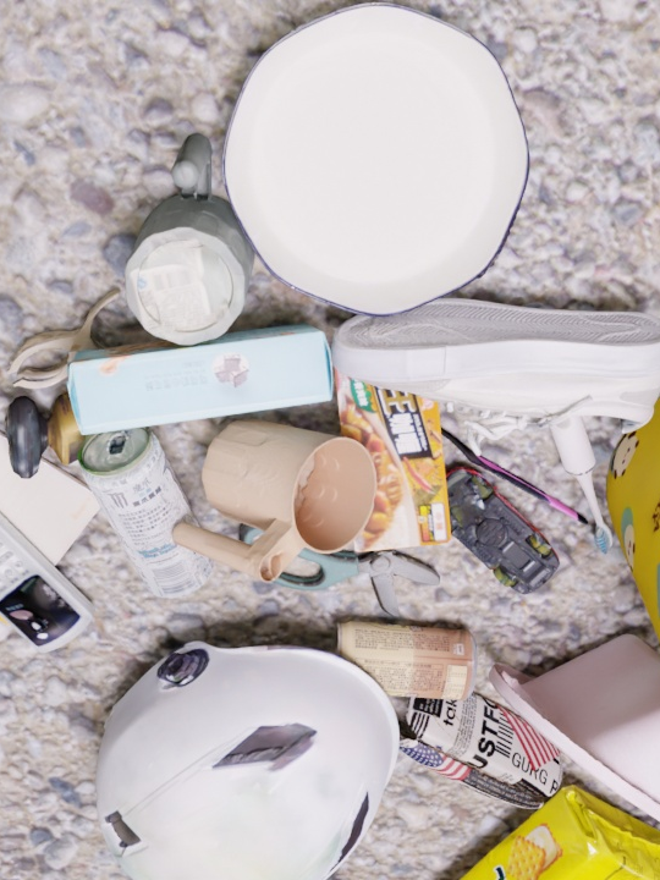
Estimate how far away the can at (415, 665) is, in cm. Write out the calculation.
Endpoints: (338, 652), (476, 660)
Real size ≈ 11.5 cm
Size in pixels = √((476 - 338)² + (660 - 652)²) = 138 px
Focal length ≈ 1120 px
Depth = focal length × real size / size in pixels = 1120 × 11.5 / 138 = 93.3 cm
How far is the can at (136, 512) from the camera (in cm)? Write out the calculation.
Endpoints: (108, 432), (184, 596)
Real size ≈ 13.4 cm
Size in pixels = √((184 - 108)² + (596 - 432)²) = 181 px
Depth = focal length × real size / size in pixels = 1120 × 13.4 / 181 = 82.9 cm
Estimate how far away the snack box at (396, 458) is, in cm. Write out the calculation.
Endpoints: (339, 372), (361, 552)
Real size ≈ 13.8 cm
Size in pixels = √((361 - 339)² + (552 - 372)²) = 181 px
Depth = focal length × real size / size in pixels = 1120 × 13.8 / 181 = 85.4 cm
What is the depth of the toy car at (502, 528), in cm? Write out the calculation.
Endpoints: (448, 467), (553, 576)
Real size ≈ 12.1 cm
Size in pixels = √((553 - 448)² + (576 - 467)²) = 151 px
Depth = focal length × real size / size in pixels = 1120 × 12.1 / 151 = 89.7 cm
